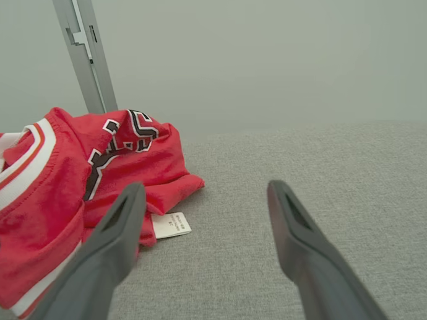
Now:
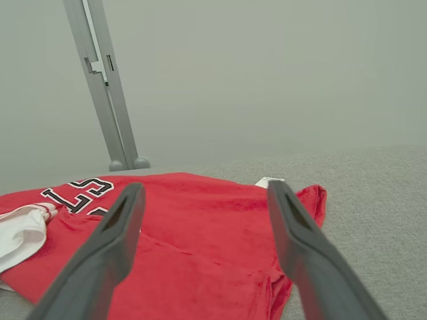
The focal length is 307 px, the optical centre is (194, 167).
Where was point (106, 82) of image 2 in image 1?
[90, 59]
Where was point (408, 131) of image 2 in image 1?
[395, 108]
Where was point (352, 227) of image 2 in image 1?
[335, 196]
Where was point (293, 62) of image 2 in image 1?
[281, 36]
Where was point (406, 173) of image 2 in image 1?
[390, 145]
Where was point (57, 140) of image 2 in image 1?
[40, 115]
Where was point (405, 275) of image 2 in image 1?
[385, 241]
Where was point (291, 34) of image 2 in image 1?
[281, 7]
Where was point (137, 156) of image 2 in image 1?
hidden
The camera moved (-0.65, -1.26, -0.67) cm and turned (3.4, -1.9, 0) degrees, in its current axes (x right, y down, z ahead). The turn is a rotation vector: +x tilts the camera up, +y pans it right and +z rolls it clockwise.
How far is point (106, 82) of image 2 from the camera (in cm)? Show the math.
In image 1: (90, 59)
Lens distortion: small
Without the rotation = (90, 59) rotated by (-3.4, 1.9, 0) degrees = (103, 80)
Disparity in x = 103 - 106 = -3 px, too small to triangulate
Depth by eye ~ 72.7 cm
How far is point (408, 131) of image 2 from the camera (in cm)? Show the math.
In image 1: (395, 108)
Lens distortion: small
Without the rotation = (395, 108) rotated by (-3.4, 1.9, 0) degrees = (408, 126)
Disparity in y = 126 - 131 = -5 px, too small to triangulate
Depth by eye ~ 77.5 cm
